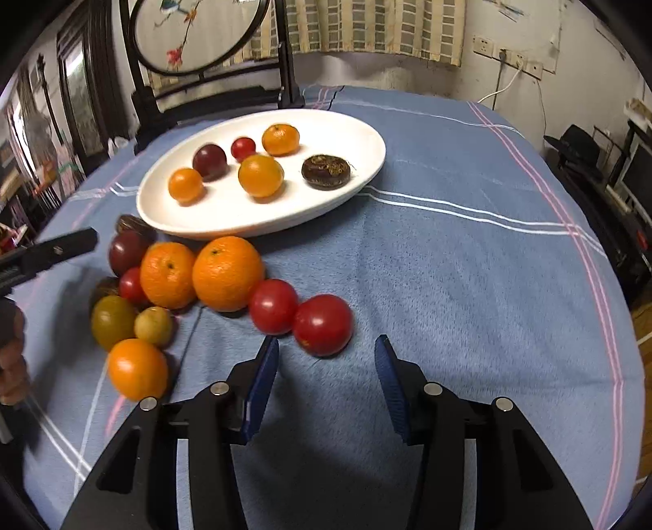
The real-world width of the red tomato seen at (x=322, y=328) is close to 3.0 centimetres.
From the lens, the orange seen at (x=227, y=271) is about 12.7 centimetres away.
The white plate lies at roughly 19.8 centimetres from the camera.
